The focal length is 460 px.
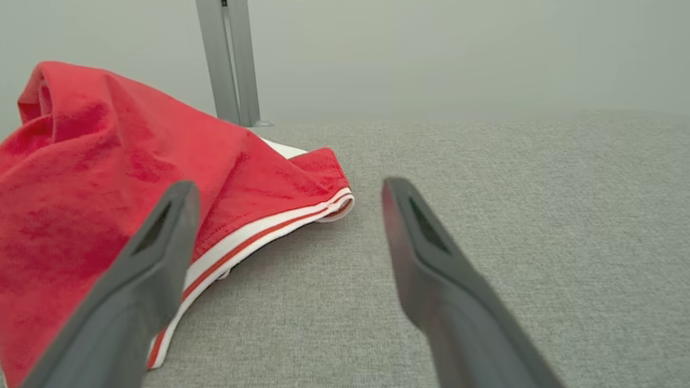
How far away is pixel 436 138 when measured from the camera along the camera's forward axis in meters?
0.423

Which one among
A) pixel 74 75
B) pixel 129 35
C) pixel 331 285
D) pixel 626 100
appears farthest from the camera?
pixel 626 100

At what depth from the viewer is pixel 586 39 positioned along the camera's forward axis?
716 millimetres

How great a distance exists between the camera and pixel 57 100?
7.30 inches

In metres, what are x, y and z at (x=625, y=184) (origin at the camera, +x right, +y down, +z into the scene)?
(0.198, -0.008, 0.360)

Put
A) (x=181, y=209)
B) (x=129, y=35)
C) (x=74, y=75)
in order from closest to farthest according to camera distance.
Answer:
(x=181, y=209) → (x=74, y=75) → (x=129, y=35)

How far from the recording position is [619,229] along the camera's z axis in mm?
316

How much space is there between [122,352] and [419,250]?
0.054 metres

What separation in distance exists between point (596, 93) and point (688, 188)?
45.7cm

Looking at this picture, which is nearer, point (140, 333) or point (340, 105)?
point (140, 333)

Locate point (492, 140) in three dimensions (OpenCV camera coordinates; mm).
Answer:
(126, -48, 419)

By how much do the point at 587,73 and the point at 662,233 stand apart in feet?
1.669

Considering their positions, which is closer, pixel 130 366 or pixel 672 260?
pixel 130 366

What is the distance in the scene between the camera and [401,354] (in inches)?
9.20

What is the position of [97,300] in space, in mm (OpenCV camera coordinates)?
(-40, 18, 71)

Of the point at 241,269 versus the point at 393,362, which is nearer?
the point at 393,362

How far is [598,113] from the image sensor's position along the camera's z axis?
1.560 feet

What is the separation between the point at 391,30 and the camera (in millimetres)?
691

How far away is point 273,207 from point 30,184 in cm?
13.3

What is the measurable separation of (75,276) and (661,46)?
2.731ft

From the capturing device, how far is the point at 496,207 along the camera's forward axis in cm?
33.1

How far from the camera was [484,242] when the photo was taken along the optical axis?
301 mm

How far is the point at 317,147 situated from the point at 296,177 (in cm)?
12.0
